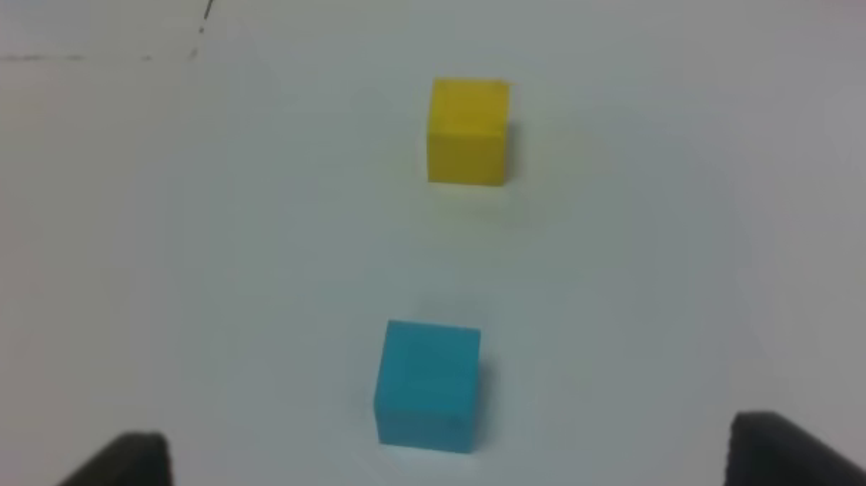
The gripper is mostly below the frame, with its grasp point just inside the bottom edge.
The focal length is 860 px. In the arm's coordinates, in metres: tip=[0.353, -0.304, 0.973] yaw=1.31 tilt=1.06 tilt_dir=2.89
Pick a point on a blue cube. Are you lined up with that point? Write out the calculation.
Blue cube: at (427, 386)
Spot straight below the gripper: below the picture
Error right in the picture ≈ 0.001 m
Error up in the picture ≈ 0.118 m
Picture right, in the arm's axes = (cos(yaw), sin(yaw)) = (cos(1.31), sin(1.31)) = (0.258, 0.966)
Picture up, in the arm's axes = (-sin(yaw), cos(yaw)) = (-0.966, 0.258)
Move = error right * picture right + error up * picture up = 0.001 * (0.258, 0.966) + 0.118 * (-0.966, 0.258) = (-0.114, 0.031) m
Target = tip + move = (0.353, -0.304) + (-0.114, 0.031) = (0.239, -0.273) m
Distance to move = sqrt((-0.114)^2 + 0.031^2) = 0.118 m
Lined up (within 0.02 m)? 0.118 >= 0.02, so no
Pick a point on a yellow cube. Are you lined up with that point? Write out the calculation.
Yellow cube: at (467, 133)
Spot straight below the gripper: below the picture
Error right in the picture ≈ 0.024 m
Error up in the picture ≈ 0.261 m
Picture right, in the arm's axes = (cos(yaw), sin(yaw)) = (cos(1.31), sin(1.31)) = (0.258, 0.966)
Picture up, in the arm's axes = (-sin(yaw), cos(yaw)) = (-0.966, 0.258)
Move = error right * picture right + error up * picture up = 0.024 * (0.258, 0.966) + 0.261 * (-0.966, 0.258) = (-0.246, 0.091) m
Target = tip + move = (0.353, -0.304) + (-0.246, 0.091) = (0.107, -0.213) m
Distance to move = sqrt((-0.246)^2 + 0.091^2) = 0.262 m
Lined up (within 0.02 m)? 0.262 >= 0.02, so no
